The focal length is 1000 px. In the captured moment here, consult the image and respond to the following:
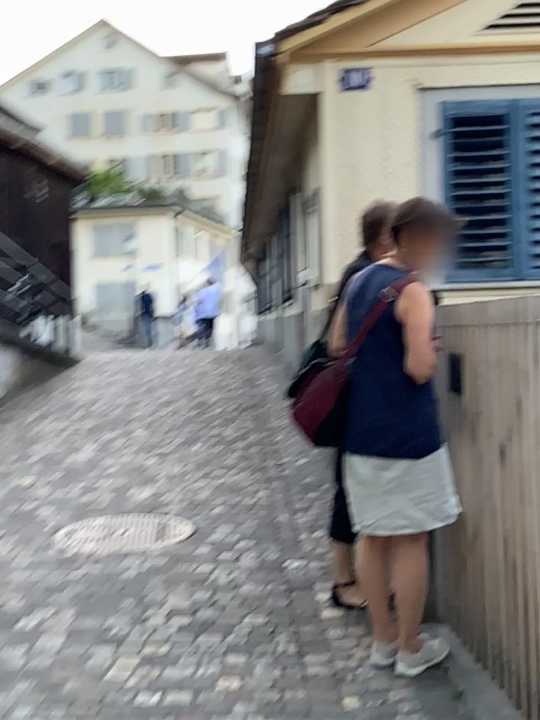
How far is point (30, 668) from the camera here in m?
3.45

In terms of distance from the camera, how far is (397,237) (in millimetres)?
3420

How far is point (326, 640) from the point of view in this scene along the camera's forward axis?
3673mm

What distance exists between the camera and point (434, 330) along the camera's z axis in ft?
11.0

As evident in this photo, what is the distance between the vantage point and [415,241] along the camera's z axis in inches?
134

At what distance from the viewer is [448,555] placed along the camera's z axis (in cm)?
369

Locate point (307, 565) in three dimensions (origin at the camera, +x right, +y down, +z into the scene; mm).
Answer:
(171, 922, 4557)

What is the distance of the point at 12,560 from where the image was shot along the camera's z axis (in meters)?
4.60

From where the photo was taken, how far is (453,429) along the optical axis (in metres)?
3.41

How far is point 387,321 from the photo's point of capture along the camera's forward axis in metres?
3.37
